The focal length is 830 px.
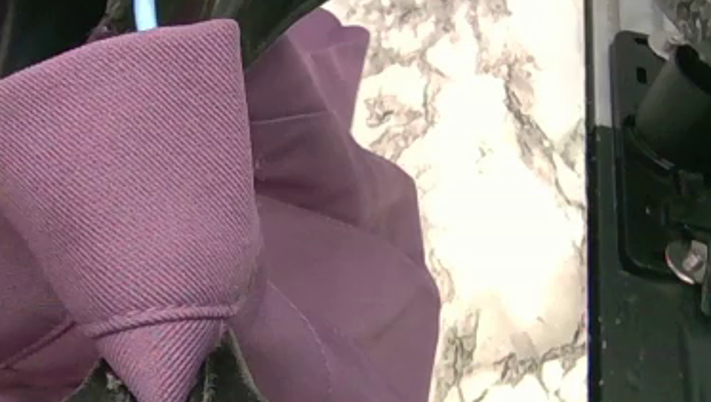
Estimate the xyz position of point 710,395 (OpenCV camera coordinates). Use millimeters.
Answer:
(166, 93, 420)

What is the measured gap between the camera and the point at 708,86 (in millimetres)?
466

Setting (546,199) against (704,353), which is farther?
(546,199)

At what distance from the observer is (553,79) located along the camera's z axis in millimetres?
555

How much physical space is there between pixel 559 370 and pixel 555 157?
0.477ft

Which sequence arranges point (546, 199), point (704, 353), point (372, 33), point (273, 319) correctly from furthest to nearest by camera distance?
point (372, 33), point (546, 199), point (704, 353), point (273, 319)

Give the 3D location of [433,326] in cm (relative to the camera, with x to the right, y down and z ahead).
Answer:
(3.5, 6.0, 40.0)

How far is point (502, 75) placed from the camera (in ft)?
1.804

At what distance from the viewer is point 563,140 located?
52.1cm

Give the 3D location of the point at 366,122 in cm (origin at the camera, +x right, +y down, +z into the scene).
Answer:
(0.5, -4.6, 49.9)

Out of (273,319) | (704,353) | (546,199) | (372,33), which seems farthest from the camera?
(372,33)

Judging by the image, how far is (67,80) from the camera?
106 mm

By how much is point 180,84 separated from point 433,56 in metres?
0.454

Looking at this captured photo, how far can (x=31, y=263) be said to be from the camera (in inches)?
5.43

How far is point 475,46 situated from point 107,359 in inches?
19.14

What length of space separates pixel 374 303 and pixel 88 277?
275 millimetres

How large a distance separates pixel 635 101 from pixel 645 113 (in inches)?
1.54

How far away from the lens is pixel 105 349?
10.4cm

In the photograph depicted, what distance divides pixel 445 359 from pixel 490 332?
0.099ft

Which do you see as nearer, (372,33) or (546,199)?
(546,199)

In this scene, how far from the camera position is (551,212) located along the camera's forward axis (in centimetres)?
48.1

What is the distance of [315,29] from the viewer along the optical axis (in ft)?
1.666
